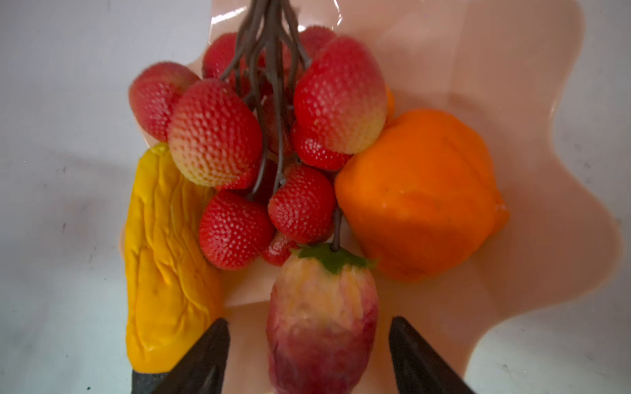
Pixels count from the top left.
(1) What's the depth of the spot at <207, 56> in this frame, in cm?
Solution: It's about 12.0 cm away.
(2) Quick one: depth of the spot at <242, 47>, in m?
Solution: 0.091 m or so.
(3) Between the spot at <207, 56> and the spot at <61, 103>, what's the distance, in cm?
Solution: I'd say 30.5 cm.
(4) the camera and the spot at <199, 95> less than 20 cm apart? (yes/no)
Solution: Yes
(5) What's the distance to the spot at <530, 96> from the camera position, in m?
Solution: Estimated at 0.114 m.
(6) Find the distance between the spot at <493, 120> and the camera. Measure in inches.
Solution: Maybe 5.0 in.
